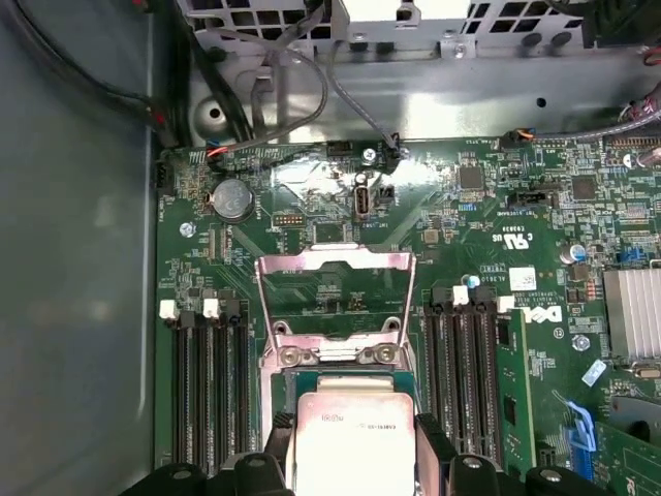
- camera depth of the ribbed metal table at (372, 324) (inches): Not in the image.
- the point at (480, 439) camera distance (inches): 7.6
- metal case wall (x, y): (84, 259)
